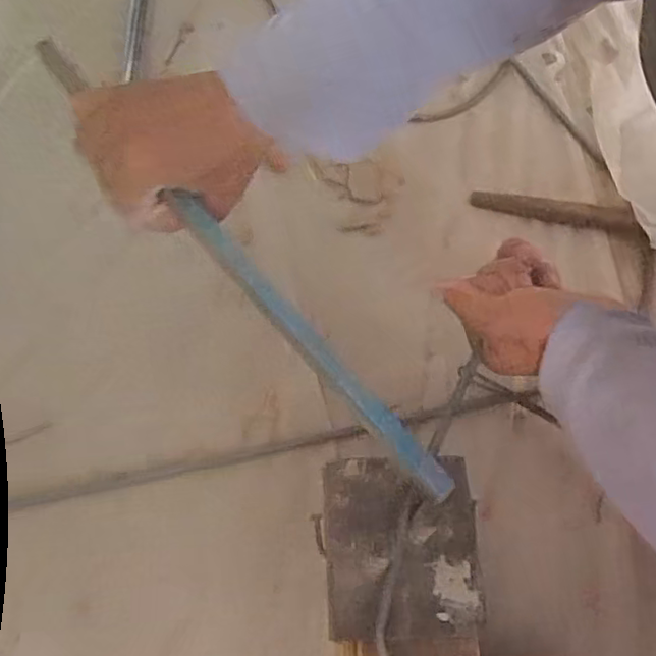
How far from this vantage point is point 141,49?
2.165 feet

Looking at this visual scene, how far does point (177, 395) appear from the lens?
1.585 ft

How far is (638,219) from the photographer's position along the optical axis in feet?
1.73

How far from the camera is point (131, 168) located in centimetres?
35.8

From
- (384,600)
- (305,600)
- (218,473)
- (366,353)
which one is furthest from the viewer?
(366,353)

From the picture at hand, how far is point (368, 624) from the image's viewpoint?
31.8 centimetres

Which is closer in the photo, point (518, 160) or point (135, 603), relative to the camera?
point (135, 603)

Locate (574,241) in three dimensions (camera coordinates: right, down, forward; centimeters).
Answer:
(21.4, -7.5, 54.3)

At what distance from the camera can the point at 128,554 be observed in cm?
42.2

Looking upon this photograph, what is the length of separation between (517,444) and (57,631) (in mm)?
333

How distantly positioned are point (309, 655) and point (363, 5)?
14.84 inches

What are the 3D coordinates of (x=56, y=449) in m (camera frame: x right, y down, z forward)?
(-0.196, 0.088, 0.451)

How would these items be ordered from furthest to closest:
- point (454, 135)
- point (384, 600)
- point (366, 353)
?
1. point (454, 135)
2. point (366, 353)
3. point (384, 600)

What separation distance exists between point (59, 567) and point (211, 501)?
106 mm

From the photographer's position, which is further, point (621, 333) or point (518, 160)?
point (518, 160)

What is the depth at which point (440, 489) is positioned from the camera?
1.040ft

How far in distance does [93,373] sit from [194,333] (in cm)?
8.4

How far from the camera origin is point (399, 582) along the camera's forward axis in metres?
0.33

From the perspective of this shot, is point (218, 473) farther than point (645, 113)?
No

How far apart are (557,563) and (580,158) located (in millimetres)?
379

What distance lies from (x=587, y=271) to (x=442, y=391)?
0.17 meters

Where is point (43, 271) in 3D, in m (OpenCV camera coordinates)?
(-0.245, -0.049, 0.537)

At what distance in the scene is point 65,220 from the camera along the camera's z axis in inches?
24.87
